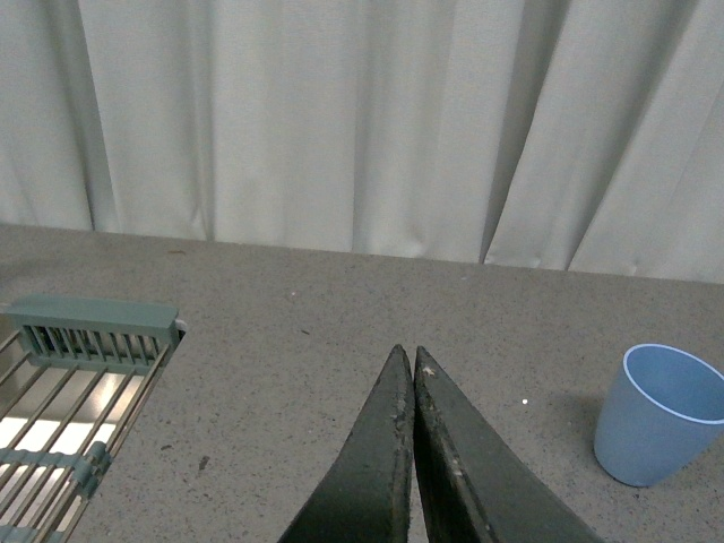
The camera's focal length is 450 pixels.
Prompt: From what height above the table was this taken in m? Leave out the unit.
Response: 0.343

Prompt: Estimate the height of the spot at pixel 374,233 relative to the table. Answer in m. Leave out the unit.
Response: 0.035

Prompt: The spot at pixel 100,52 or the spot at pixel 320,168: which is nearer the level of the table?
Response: spot at pixel 320,168

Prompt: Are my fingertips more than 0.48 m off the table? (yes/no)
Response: no

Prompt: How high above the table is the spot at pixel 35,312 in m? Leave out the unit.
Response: 0.024

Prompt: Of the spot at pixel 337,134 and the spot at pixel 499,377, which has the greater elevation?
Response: spot at pixel 337,134

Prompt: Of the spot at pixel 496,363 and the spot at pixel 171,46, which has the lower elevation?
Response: spot at pixel 496,363

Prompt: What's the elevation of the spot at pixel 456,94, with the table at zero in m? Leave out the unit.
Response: 0.233

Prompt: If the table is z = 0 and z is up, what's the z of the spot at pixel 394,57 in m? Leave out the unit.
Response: 0.264

